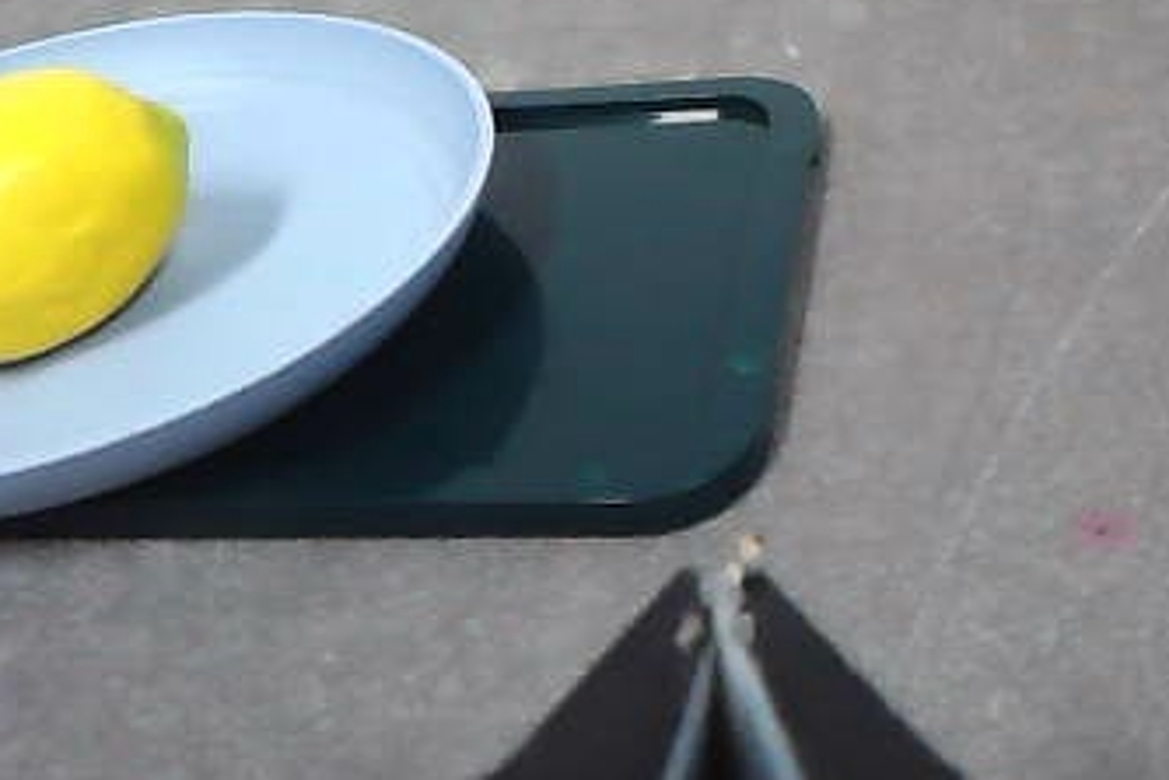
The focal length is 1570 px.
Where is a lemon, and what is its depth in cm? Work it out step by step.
Location: (15, 208)
Endpoints: (8, 75), (8, 362)
Apparent size = 362 - 75 = 287 px
True size: about 6.4 cm
Distance = focal length * true size / apparent size = 1570 * 6.4 / 287 = 35.0 cm
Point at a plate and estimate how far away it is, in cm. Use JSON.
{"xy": [344, 138], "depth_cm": 40.7}
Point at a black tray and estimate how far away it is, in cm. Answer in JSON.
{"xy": [586, 383], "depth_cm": 33.2}
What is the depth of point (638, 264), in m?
0.365
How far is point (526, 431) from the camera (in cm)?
32.2
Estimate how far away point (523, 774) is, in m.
0.094
